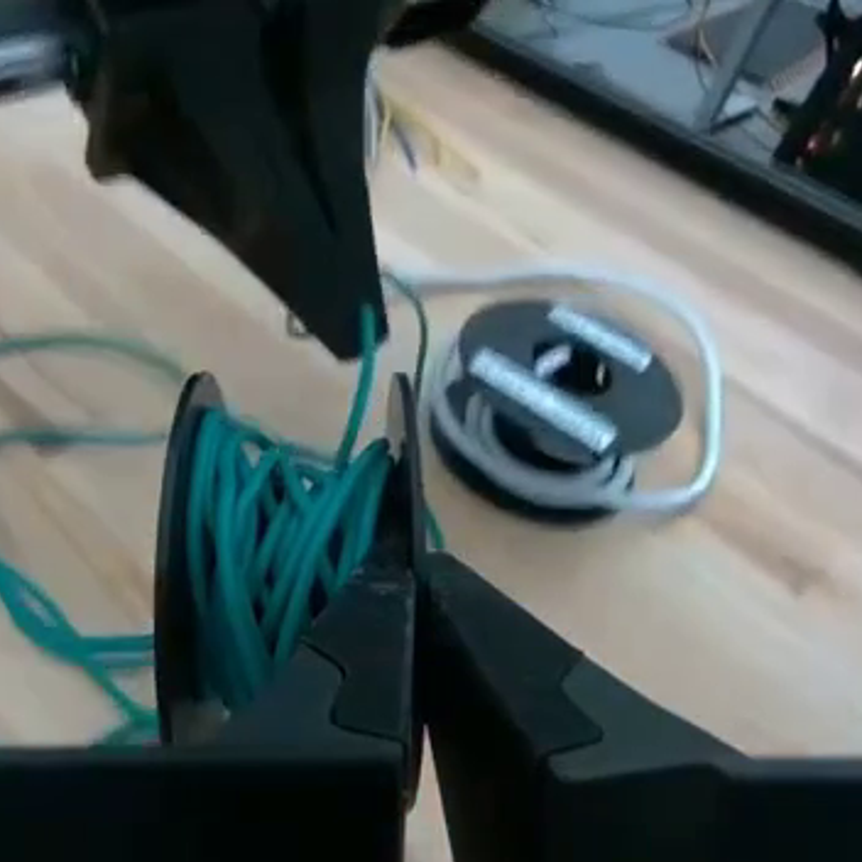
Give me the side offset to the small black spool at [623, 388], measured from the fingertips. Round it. 0.07 m right
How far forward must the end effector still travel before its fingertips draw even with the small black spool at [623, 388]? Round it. 0.13 m
